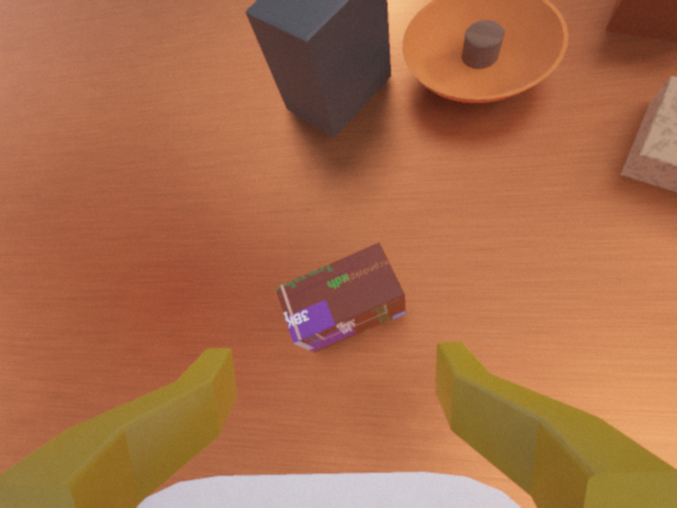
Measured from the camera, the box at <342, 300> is 204 millimetres away.
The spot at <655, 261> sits 231 millimetres from the camera.
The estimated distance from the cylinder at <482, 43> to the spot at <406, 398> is 275 millimetres.
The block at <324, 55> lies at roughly 244 millimetres from the camera.
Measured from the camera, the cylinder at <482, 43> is 286 millimetres away.
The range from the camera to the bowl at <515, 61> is 302 millimetres.
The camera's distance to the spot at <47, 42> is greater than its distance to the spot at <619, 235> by 203 millimetres.
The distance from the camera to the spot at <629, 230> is 241 millimetres.
